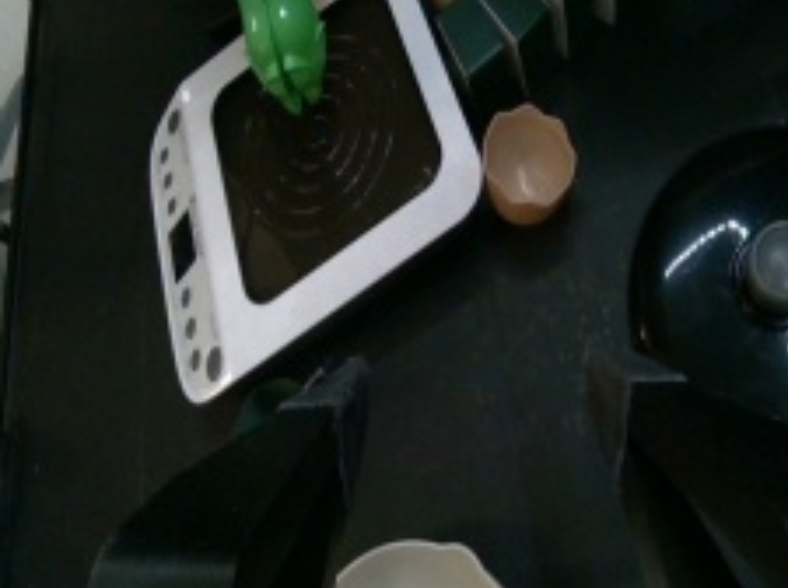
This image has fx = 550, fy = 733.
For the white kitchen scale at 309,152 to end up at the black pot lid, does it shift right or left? Right
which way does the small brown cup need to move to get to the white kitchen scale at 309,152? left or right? Left
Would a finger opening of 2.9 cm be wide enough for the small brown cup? No
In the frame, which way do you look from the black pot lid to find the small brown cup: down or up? Up
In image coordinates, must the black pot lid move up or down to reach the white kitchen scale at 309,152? Up
